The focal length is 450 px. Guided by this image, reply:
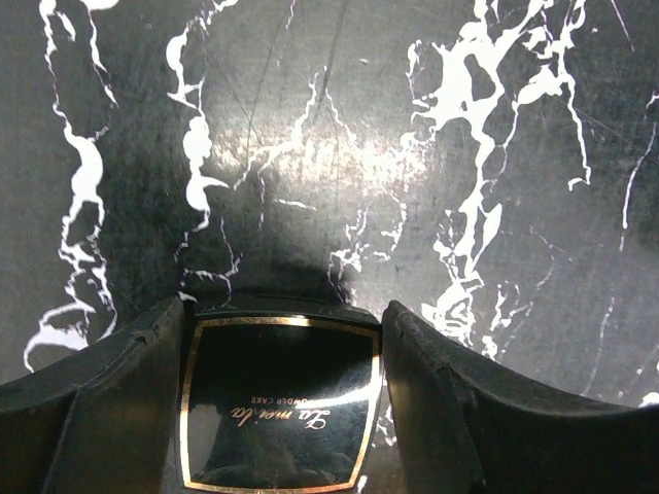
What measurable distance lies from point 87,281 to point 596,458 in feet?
0.45

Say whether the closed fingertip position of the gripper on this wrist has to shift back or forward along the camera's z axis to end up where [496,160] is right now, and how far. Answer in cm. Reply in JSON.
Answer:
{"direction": "forward", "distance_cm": 2.5}

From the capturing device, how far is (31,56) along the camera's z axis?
0.12 meters

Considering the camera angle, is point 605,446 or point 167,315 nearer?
point 605,446

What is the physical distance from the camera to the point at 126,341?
96mm

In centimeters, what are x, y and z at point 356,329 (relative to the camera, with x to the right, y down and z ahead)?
(0.7, 2.4, 12.8)

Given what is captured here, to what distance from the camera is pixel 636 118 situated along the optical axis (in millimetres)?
190

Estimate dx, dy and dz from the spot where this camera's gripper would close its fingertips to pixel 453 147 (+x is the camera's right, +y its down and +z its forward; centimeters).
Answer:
(6.0, -5.5, 1.7)

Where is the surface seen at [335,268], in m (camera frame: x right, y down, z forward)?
(0.002, 0.008, 0.162)

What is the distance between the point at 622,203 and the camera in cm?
19.9

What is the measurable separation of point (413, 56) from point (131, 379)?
0.429 feet

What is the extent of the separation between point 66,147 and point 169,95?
0.111ft

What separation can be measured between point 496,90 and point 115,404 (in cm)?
15.7

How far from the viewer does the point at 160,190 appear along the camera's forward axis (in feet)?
0.44

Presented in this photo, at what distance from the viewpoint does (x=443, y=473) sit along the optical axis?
9.1 cm

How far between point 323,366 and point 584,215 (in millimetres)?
136

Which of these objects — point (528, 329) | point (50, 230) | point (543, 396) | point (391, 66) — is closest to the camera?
point (543, 396)

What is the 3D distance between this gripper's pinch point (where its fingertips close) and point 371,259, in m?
0.04

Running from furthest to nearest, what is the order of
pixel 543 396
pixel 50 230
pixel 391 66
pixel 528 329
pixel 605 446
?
pixel 528 329 > pixel 391 66 > pixel 50 230 > pixel 543 396 > pixel 605 446

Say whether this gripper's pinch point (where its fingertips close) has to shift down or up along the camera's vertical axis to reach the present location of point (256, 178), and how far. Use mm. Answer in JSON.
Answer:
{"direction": "up", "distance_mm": 42}

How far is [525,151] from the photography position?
0.18 meters

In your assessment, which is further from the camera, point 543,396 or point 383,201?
point 383,201

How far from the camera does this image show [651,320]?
0.737 feet

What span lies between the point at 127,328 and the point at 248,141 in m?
0.07

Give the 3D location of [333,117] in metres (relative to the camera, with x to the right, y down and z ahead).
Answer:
(0.001, -0.043, 0.148)

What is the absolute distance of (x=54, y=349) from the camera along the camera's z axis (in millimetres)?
136

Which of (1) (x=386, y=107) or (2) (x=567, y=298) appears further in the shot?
(2) (x=567, y=298)
